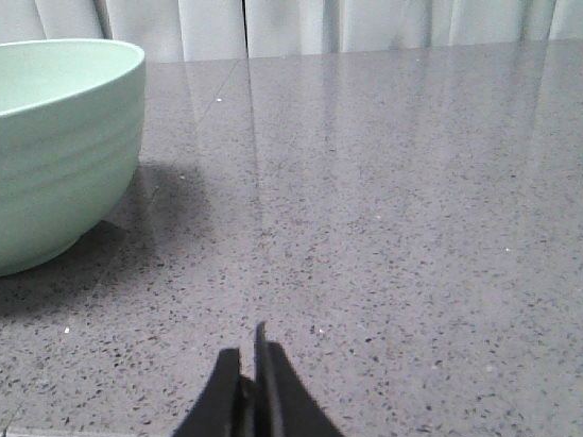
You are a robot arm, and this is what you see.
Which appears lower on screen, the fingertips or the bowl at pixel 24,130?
the fingertips

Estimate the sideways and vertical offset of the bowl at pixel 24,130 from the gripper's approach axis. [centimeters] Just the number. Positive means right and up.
[-8.9, 4.0]

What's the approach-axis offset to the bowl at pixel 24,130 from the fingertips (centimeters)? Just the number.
11.1

